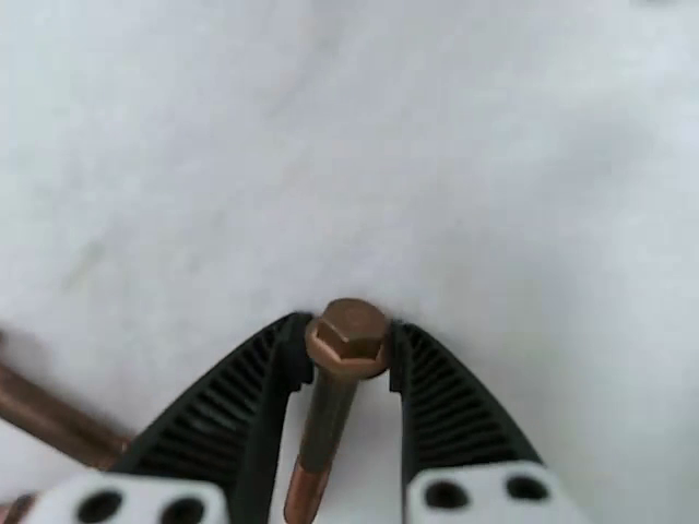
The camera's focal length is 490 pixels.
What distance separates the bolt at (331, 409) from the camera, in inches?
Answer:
Approx. 4.6 inches
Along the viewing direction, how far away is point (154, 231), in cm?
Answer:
Approx. 10.4 centimeters
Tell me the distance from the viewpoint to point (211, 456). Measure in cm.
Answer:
Approx. 8.6 centimeters
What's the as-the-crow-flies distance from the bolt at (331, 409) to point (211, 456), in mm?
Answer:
Approx. 38 millimeters
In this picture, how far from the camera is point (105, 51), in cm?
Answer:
Approx. 8.6 centimeters
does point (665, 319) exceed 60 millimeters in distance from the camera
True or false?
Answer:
True
